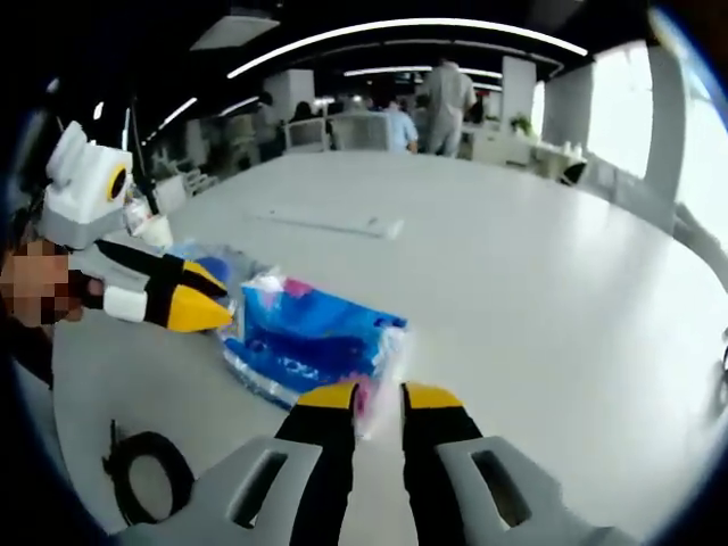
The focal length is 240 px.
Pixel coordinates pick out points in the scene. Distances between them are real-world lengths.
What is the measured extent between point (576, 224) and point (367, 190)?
44.2cm

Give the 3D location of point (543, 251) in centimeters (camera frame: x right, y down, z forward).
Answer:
(23.6, -3.5, 27.8)

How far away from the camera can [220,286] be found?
6.91 inches

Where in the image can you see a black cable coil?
[147,466]

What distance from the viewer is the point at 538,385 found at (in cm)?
14.0

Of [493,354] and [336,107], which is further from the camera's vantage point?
[336,107]

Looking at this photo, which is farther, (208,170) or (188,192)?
(208,170)

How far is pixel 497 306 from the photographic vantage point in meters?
0.208

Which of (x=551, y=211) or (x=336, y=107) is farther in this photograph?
(x=336, y=107)

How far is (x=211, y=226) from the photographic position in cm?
39.1

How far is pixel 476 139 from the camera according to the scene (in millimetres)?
2252

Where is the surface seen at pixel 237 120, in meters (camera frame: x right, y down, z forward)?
(-2.765, -3.147, 3.478)

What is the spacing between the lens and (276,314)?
178 millimetres

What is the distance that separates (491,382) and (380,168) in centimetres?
59.7

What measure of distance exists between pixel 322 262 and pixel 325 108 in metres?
3.713

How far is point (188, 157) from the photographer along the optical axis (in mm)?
3229

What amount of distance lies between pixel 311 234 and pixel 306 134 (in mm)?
2498

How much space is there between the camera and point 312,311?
18.8cm
